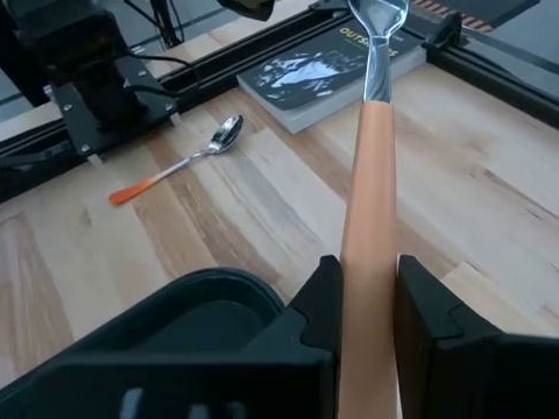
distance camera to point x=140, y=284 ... 0.362 m.
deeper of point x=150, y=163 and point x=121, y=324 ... Point x=150, y=163.
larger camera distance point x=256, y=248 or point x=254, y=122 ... Point x=254, y=122.
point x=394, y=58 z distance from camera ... 0.474 m.
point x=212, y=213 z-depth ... 0.401 m.
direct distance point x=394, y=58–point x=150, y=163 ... 0.333 m.
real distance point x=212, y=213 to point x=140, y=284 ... 0.096 m.
